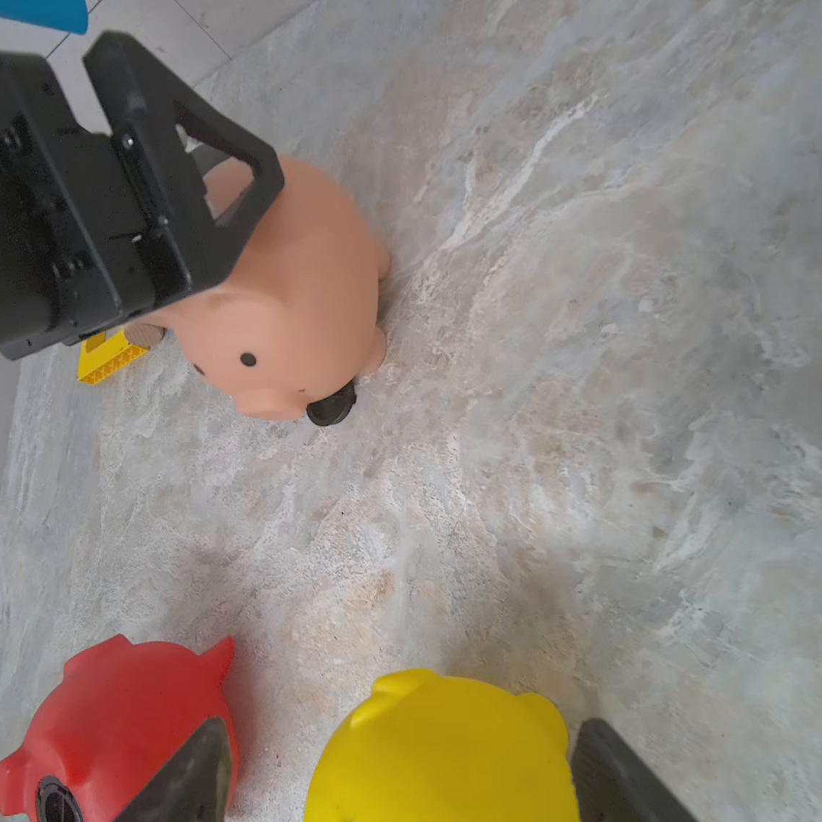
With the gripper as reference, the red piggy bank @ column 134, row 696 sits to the left.
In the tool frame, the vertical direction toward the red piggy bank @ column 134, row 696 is down.
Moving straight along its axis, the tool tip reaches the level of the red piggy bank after 5 inches.
